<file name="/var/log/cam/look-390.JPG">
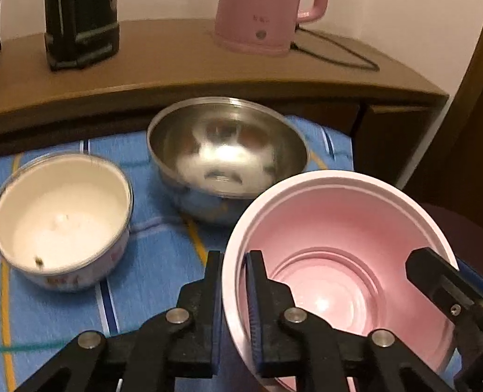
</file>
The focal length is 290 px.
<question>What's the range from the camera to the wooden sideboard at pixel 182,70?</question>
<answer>About 0.336 m from the camera.</answer>
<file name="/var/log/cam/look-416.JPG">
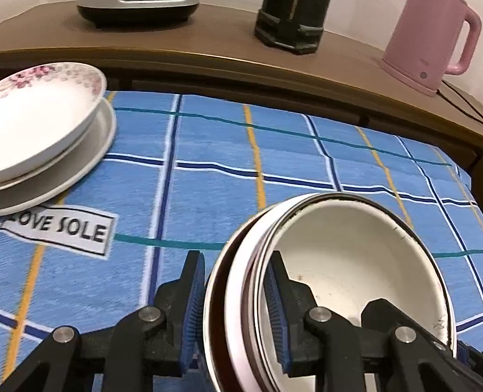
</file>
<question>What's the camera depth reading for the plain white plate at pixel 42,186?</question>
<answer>I'd estimate 0.175 m.</answer>
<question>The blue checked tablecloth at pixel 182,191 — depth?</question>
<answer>Roughly 0.222 m.</answer>
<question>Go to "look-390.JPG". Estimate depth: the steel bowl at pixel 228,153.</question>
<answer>About 0.252 m from the camera.</answer>
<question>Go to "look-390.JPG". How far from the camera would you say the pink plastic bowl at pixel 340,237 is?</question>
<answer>Depth: 0.156 m.</answer>
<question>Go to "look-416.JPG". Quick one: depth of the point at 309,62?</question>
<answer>The depth is 0.383 m.</answer>
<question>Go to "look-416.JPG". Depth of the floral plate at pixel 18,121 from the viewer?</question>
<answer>About 0.226 m from the camera.</answer>
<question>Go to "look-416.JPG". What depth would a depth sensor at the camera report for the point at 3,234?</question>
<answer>Its depth is about 0.153 m.</answer>
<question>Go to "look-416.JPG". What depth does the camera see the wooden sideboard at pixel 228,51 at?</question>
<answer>Around 0.341 m.</answer>
